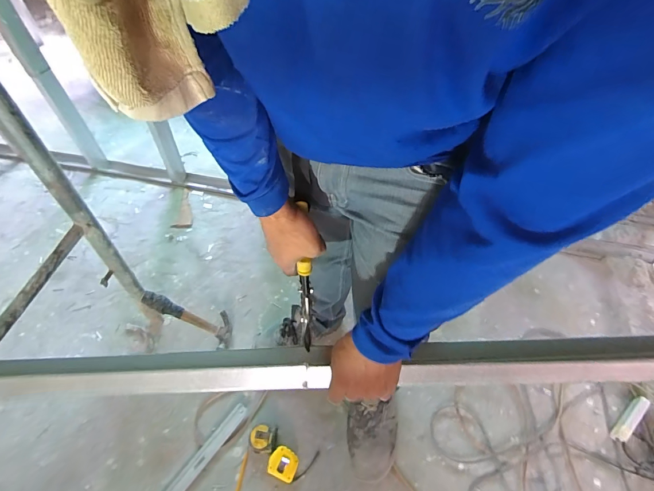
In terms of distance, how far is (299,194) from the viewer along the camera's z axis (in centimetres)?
50.2

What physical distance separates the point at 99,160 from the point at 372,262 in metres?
1.577

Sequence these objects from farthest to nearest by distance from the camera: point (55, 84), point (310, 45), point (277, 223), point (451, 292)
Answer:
1. point (55, 84)
2. point (277, 223)
3. point (451, 292)
4. point (310, 45)

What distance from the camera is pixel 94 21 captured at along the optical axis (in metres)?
0.153

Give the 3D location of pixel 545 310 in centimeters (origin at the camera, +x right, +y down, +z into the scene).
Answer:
(72.8, 21.5, 118.3)

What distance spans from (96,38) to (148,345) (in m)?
1.113

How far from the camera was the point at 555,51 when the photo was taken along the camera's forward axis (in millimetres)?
166

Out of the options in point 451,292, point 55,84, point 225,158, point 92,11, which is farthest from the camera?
point 55,84

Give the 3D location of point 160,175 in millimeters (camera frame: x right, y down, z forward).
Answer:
(-729, -309, 1559)

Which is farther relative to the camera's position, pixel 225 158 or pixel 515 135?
pixel 225 158

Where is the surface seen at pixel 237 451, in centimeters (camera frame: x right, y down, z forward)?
(-23.3, 53.4, 92.2)

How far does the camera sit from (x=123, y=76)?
0.179 metres

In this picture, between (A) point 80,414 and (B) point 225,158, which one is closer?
(B) point 225,158

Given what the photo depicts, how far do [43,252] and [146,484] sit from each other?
36.50 inches

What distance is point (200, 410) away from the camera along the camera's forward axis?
976 mm

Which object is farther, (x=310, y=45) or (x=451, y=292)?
(x=451, y=292)

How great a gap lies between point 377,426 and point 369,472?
0.104 metres

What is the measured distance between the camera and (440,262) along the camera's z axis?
30.6cm

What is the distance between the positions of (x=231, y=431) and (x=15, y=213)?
1.252 m

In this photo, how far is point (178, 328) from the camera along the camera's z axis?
1.120 metres

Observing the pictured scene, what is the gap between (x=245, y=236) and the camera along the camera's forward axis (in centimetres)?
133.1

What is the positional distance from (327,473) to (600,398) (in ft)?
2.551

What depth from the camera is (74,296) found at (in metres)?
1.181
